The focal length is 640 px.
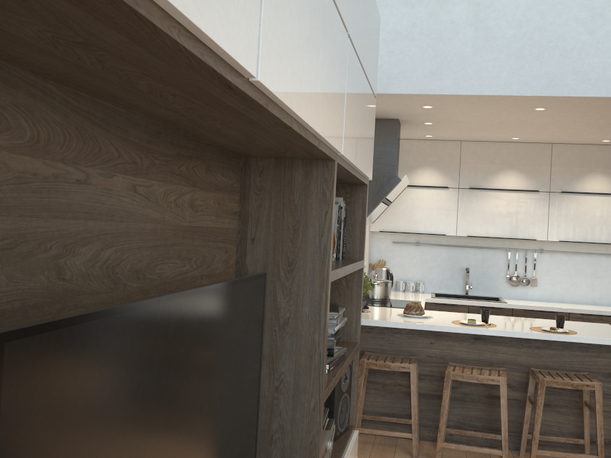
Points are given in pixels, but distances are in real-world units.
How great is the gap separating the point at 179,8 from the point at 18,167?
1.38 ft

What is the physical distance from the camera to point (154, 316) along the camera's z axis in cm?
118

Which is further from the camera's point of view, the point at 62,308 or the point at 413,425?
the point at 413,425

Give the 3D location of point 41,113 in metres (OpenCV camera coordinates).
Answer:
(-0.43, -0.19, 1.04)

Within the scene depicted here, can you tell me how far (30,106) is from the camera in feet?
3.32

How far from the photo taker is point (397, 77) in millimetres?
4307

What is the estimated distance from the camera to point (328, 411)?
269 centimetres

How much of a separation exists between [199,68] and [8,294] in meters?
0.46

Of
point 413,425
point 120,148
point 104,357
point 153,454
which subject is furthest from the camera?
point 413,425

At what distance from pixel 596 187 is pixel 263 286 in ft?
16.4

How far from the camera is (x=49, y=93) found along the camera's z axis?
3.47 feet

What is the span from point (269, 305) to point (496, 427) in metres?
2.93

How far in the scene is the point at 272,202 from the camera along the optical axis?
81.6 inches

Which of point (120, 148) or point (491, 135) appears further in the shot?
point (491, 135)

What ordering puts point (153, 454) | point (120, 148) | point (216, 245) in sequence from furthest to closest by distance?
point (216, 245) > point (120, 148) > point (153, 454)

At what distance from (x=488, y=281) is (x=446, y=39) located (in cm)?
304

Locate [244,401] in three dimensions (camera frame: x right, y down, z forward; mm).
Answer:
(-171, 487, 1800)

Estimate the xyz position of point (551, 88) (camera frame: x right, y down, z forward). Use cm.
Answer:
(161, -92, 410)

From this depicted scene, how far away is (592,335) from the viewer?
4.13m

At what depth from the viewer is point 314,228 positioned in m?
2.04

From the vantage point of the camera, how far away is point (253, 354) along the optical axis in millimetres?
1860

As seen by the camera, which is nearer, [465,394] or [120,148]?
[120,148]

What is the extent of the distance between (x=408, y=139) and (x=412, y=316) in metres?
2.38
